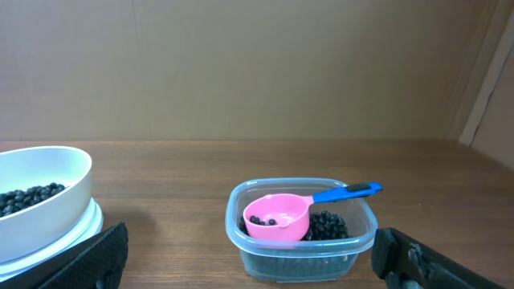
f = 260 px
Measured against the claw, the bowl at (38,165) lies left.
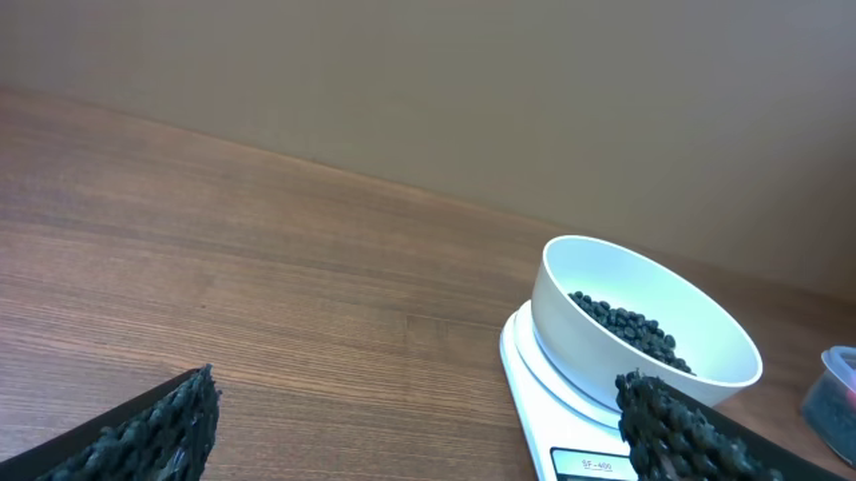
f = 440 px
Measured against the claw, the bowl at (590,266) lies right.
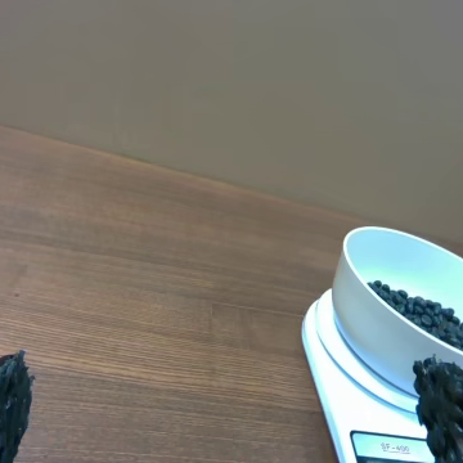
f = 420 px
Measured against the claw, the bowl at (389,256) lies right.
